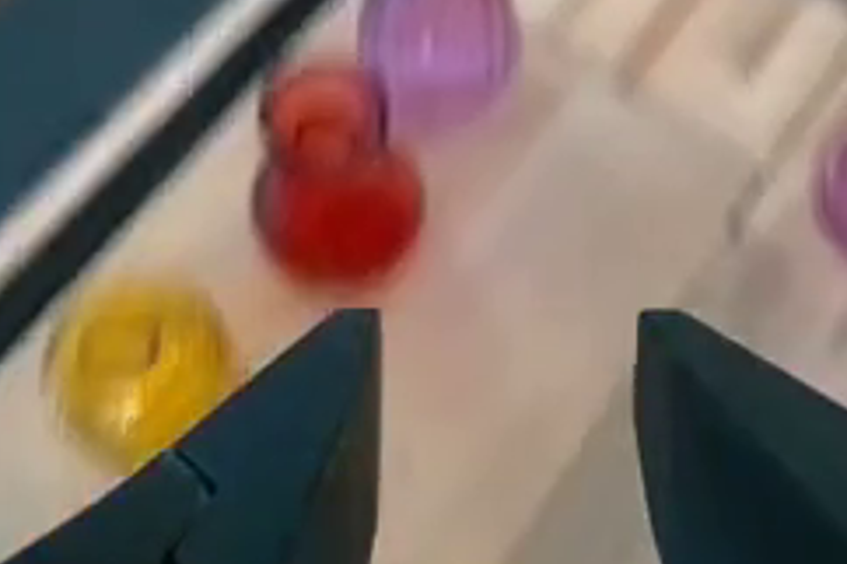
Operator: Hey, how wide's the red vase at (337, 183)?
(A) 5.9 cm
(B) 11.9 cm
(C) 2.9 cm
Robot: A
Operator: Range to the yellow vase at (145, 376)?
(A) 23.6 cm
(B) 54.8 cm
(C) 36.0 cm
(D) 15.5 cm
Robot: C
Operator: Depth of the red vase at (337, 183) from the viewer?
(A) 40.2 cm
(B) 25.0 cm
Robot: A
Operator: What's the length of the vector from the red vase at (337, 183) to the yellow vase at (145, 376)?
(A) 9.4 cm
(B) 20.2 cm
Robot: A
